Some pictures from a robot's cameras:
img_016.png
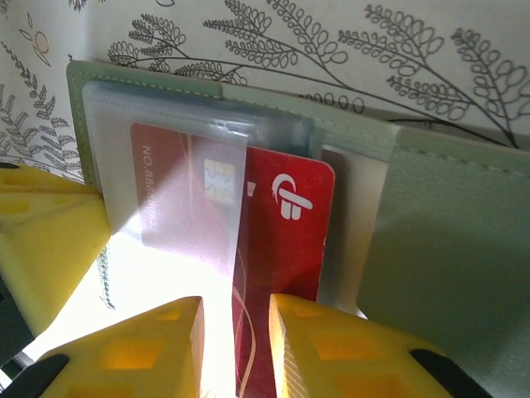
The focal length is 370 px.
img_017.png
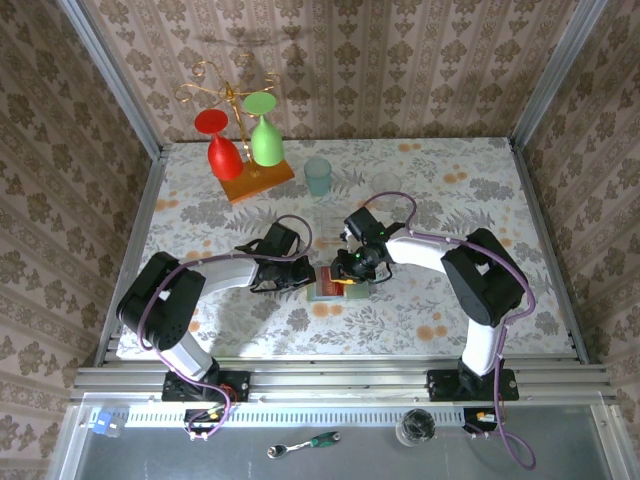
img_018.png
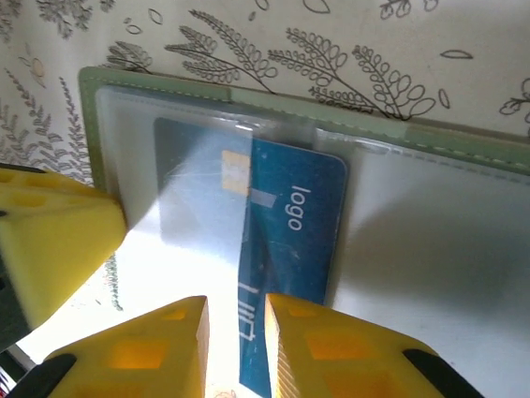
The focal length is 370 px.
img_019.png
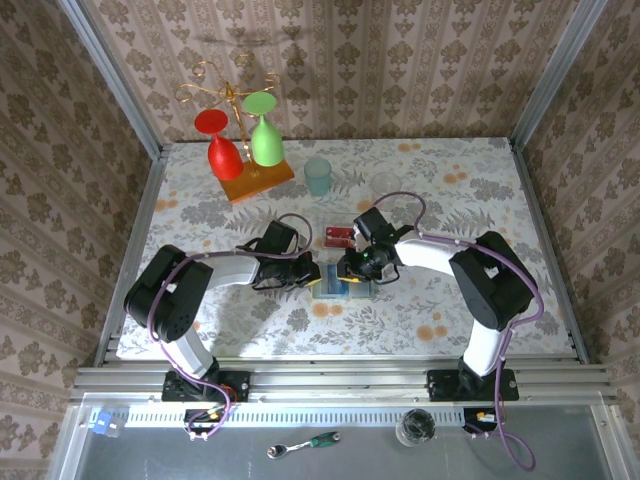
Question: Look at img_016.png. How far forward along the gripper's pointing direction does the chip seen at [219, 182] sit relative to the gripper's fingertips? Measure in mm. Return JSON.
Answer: {"result_mm": 9}

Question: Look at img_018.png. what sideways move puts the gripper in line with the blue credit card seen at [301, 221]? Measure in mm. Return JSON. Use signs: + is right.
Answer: {"right_mm": 16}

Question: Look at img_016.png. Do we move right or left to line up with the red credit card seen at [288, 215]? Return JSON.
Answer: {"result": "right"}

